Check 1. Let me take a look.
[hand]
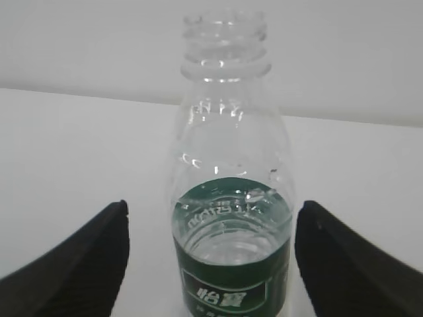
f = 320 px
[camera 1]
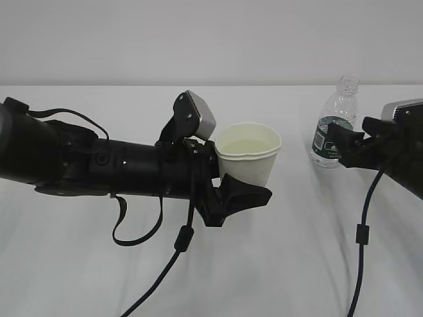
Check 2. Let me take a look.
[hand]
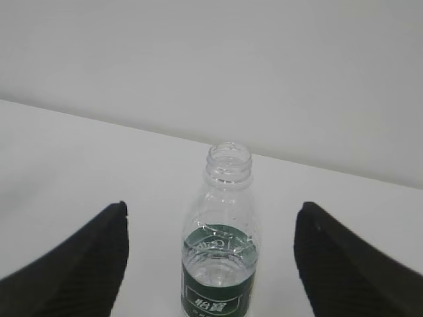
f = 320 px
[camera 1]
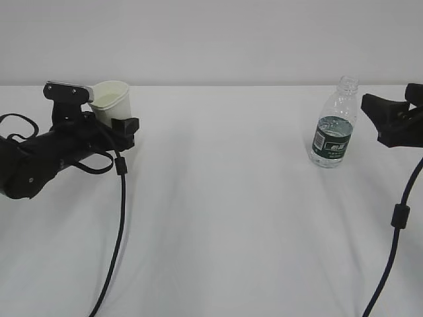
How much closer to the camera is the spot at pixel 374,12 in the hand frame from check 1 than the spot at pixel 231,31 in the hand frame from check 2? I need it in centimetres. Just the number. 10.7
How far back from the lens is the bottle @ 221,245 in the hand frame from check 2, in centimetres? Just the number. 23.1
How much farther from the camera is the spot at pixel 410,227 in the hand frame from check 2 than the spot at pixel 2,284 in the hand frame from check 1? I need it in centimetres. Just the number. 34.2
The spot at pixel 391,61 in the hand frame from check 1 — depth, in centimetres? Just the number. 37.1
